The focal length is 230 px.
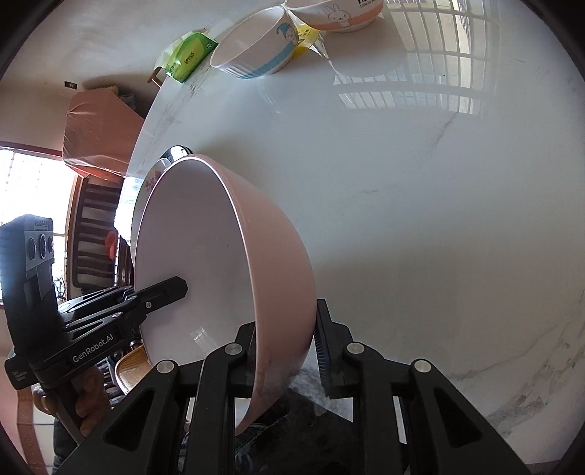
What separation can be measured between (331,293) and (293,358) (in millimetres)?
82

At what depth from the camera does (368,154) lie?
0.489 ft

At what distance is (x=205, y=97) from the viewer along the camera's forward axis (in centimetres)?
30.2

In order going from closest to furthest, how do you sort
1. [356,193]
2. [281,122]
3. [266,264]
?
[266,264] → [356,193] → [281,122]

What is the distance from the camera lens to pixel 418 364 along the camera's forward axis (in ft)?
0.21

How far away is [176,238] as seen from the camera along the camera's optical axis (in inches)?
6.41

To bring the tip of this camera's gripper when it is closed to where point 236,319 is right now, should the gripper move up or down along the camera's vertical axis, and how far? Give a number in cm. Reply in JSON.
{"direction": "down", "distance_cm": 2.2}

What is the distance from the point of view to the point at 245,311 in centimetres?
17.1

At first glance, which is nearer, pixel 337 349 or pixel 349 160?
pixel 337 349

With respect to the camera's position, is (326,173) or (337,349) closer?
(337,349)

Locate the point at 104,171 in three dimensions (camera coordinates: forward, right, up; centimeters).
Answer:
(163.5, -194.8, 79.8)

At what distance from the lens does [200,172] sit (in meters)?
0.12

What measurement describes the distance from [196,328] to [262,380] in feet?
0.42

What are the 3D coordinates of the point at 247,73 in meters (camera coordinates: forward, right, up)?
(0.196, -0.050, 0.197)

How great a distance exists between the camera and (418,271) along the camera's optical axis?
0.13 meters

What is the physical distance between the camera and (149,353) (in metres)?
0.15

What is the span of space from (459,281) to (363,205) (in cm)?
8.3

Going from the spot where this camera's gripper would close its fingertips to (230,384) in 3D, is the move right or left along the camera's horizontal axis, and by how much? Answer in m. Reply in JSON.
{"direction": "left", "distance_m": 0.021}

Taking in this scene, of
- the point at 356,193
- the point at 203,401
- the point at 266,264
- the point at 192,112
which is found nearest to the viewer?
the point at 203,401

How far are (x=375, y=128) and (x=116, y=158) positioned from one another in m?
2.32

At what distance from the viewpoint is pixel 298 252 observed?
0.310ft

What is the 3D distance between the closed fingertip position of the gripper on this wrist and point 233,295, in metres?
0.07

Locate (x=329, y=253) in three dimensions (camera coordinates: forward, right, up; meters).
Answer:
(0.162, 0.027, -0.004)

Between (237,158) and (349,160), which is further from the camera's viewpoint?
(237,158)

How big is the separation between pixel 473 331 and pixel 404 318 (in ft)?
0.17

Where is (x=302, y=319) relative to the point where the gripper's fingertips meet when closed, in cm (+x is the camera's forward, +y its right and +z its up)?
(-4.3, 0.3, 0.8)

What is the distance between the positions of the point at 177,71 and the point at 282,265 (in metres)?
0.55
